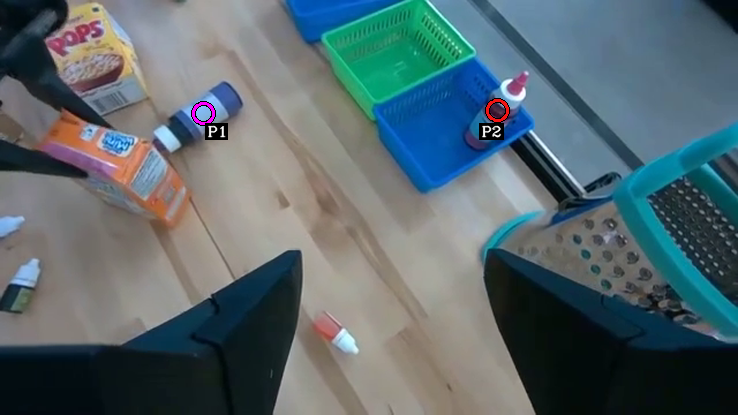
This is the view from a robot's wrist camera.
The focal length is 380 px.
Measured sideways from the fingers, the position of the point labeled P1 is 18.6 cm to the left.
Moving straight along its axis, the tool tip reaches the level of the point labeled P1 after 31.2 cm.
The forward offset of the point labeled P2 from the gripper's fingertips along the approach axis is 30.6 cm.
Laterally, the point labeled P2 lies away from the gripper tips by 12.4 cm to the right.
